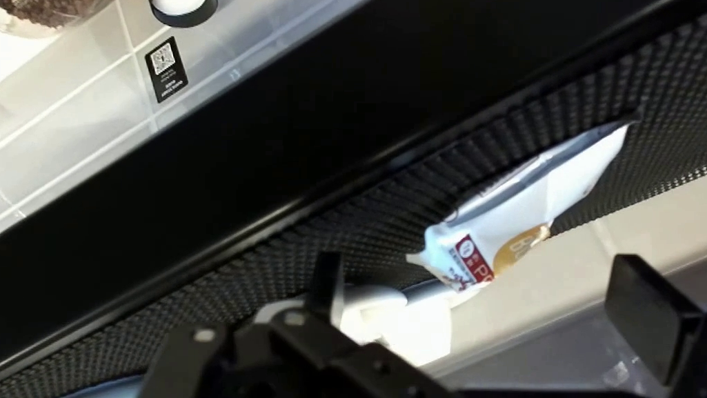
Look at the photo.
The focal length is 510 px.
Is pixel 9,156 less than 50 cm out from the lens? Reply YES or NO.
NO.

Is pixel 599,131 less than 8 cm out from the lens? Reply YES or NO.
NO.

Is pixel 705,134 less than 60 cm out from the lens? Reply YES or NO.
YES.

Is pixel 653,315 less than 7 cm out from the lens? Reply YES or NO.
NO.

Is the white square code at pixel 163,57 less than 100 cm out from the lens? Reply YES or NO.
YES.

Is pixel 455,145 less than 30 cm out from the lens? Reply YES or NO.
YES.

